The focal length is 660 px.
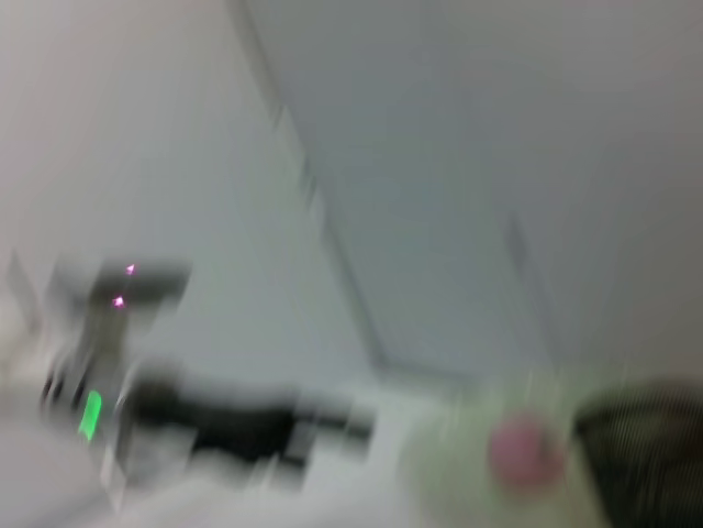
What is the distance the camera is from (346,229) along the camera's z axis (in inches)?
36.66

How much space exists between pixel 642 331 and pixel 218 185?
0.574 m

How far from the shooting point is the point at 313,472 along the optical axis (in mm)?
695

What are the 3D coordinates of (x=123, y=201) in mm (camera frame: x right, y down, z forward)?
(-297, -80, 846)

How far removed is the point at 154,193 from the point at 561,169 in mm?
533

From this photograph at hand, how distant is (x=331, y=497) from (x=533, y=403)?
207 millimetres

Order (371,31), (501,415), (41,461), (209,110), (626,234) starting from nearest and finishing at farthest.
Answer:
(626,234), (501,415), (371,31), (41,461), (209,110)

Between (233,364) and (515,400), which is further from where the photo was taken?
(233,364)

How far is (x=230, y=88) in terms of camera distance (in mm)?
916

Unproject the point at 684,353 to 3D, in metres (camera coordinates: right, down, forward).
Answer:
(0.252, 0.068, 0.518)

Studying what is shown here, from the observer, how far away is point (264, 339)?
3.029 feet

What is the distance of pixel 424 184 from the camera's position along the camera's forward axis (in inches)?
28.61

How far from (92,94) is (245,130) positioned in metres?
0.196

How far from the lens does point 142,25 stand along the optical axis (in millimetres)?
871

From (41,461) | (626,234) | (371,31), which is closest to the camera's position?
(626,234)

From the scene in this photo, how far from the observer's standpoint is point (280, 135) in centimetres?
94.4

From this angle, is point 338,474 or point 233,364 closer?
point 338,474

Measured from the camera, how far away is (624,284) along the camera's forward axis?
1.774 feet

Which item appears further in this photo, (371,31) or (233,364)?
(233,364)

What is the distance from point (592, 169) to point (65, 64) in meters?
0.647

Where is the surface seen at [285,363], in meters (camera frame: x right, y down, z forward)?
(-0.104, 0.138, 0.936)

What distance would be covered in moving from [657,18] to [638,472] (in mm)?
283

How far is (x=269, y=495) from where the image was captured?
67.4cm
